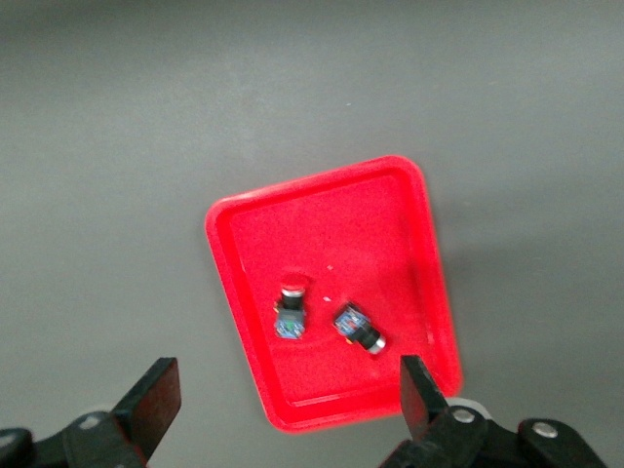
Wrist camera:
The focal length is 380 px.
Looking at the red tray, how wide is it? About 272 millimeters
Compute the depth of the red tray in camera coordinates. About 473 millimeters
